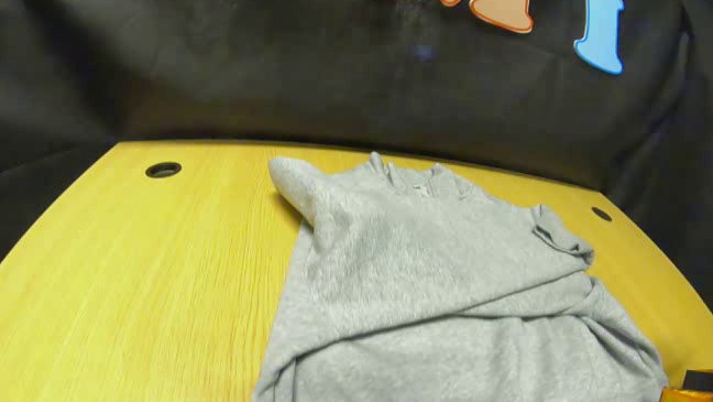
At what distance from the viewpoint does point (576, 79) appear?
56.8cm

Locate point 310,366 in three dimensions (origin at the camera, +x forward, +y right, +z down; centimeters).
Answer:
(20.4, -2.8, 12.1)

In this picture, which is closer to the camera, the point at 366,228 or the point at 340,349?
the point at 340,349

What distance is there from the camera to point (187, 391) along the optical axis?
17.6 centimetres

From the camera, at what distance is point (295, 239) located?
0.345 meters

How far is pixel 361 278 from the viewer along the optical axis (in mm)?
268

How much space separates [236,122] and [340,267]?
39.7 centimetres

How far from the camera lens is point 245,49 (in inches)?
18.86

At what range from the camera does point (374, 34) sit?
0.495 m

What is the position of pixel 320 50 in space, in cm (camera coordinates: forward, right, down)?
(50.0, -4.7, -26.8)

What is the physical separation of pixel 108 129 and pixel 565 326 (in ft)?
2.399

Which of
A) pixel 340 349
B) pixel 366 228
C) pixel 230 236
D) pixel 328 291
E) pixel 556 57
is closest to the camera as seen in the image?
pixel 340 349

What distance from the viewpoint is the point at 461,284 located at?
0.945 ft

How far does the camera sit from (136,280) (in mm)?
257

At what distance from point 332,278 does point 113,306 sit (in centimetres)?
18.4

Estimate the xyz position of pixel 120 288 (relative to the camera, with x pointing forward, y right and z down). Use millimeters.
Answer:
(245, -203, 76)

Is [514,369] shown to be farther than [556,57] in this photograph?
No

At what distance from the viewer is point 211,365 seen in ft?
0.656

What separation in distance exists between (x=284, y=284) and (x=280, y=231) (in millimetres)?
99

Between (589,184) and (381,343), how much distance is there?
0.736m

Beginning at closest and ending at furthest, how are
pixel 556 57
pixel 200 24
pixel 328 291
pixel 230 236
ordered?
pixel 328 291, pixel 230 236, pixel 200 24, pixel 556 57

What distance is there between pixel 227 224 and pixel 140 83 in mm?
354

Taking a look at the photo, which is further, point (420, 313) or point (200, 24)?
point (200, 24)
